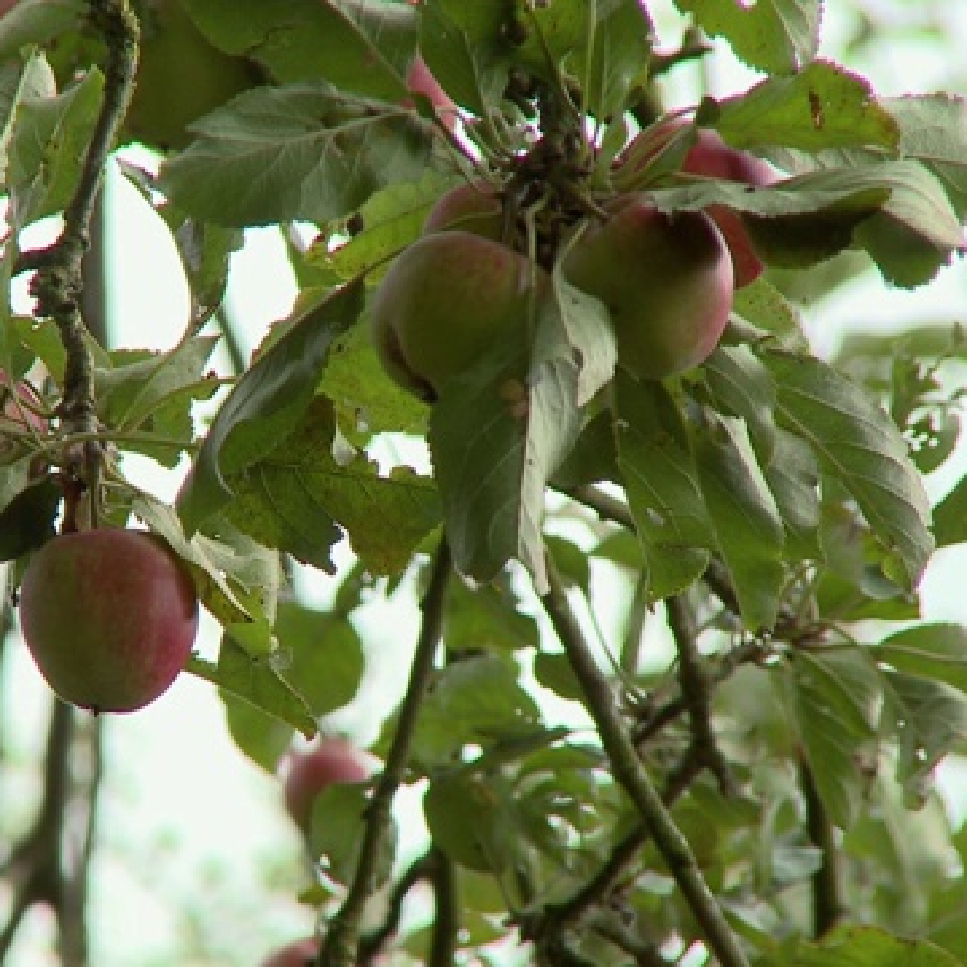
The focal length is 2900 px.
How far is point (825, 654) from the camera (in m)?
1.301
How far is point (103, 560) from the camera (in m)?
1.032
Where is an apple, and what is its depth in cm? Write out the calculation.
Pixel: (656, 286)
Edges: (616, 210), (702, 361)
Apparent span = √((702 − 616)² + (361 − 210)²) = 174 px
Actual span ≈ 5.6 cm
Depth = focal length × actual span ÷ apparent span = 2900 × 5.6 ÷ 174 = 93.3 cm
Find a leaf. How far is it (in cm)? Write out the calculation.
Pixel: (294, 157)
Edges: (162, 175), (431, 135)
Apparent span = √((431 − 162)² + (175 − 135)²) = 272 px
Actual span ≈ 9.3 cm
Depth = focal length × actual span ÷ apparent span = 2900 × 9.3 ÷ 272 = 99.2 cm
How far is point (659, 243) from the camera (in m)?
0.932
